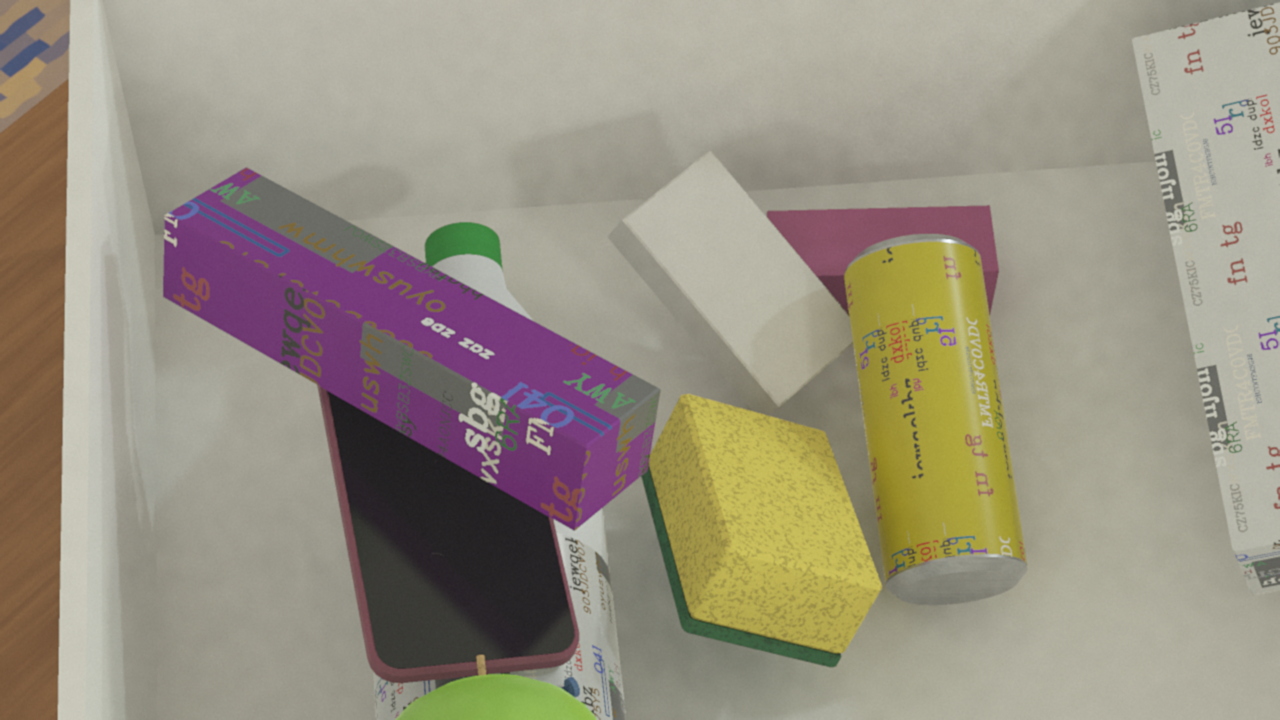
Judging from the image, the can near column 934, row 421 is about 0.140m long.
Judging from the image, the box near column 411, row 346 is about 0.192m long.
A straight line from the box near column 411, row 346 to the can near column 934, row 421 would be 0.211m long.
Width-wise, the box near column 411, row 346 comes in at 0.055m.
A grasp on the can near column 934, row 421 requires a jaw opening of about 0.052m.
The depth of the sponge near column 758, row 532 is 0.979m.
